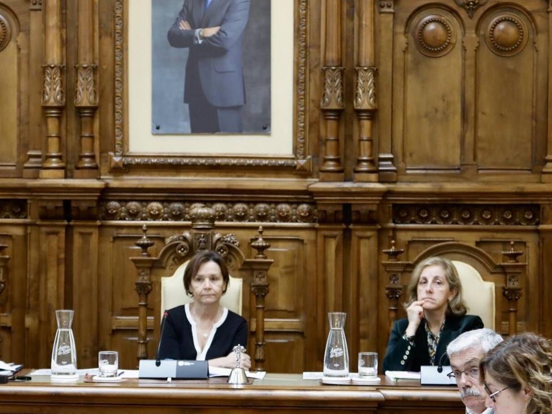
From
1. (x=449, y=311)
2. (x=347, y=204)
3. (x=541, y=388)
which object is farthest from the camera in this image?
(x=347, y=204)

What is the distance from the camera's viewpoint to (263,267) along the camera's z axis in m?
5.52

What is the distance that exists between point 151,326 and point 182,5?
1819mm

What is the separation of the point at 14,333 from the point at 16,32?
1731 mm

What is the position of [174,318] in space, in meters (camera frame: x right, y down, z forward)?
(-0.47, 0.52, 5.07)

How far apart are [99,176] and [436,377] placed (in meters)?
2.61

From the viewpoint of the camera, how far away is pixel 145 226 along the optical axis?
598 cm

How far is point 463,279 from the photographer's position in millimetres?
5736

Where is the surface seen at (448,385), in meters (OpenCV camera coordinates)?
(0.66, 0.69, 4.30)

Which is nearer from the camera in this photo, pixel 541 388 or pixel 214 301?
pixel 541 388

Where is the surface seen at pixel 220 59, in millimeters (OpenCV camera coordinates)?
(-314, -834, 6228)

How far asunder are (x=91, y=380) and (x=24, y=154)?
2.32m

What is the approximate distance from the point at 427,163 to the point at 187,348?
2.00 m

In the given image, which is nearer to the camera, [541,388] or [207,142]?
[541,388]

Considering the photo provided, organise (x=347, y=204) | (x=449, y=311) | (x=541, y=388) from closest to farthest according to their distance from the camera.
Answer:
(x=541, y=388), (x=449, y=311), (x=347, y=204)

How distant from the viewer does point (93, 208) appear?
6086 millimetres

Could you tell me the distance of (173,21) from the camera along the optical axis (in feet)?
20.4

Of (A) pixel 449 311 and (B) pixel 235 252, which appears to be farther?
(B) pixel 235 252

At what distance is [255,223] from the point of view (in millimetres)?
6180

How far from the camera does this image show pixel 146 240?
5.72 m

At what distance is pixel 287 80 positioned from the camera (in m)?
6.22

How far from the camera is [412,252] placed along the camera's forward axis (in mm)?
6237

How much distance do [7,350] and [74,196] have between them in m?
0.98
